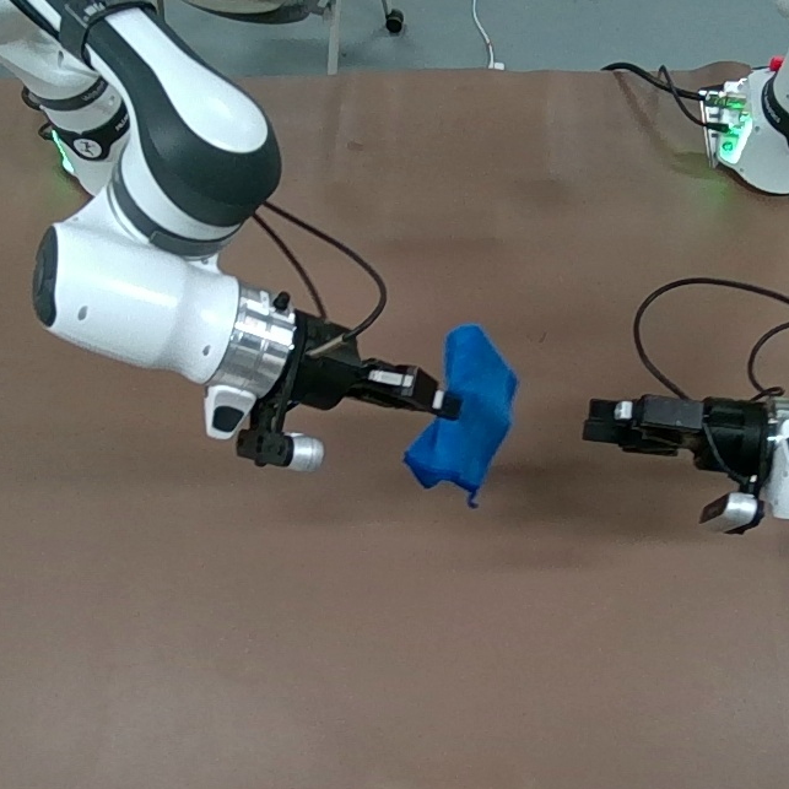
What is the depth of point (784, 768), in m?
0.986
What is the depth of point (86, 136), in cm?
116.7
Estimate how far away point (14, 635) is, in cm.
106.4
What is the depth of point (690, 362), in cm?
118.2
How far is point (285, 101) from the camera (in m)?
1.373
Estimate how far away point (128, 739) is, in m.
1.013
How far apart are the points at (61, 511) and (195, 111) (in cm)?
77.4
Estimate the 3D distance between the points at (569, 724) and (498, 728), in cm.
9.0
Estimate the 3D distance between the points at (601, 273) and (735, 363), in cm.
24.3
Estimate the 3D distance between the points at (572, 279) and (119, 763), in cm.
92.1
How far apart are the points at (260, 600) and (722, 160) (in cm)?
98.9
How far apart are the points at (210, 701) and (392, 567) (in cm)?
28.8
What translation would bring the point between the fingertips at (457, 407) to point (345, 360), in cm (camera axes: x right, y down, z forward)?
-9.3, -3.4, -10.7
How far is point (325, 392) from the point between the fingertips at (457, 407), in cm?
15.2
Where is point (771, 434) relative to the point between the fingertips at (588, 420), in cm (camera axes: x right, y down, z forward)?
16.1, 1.6, -6.8
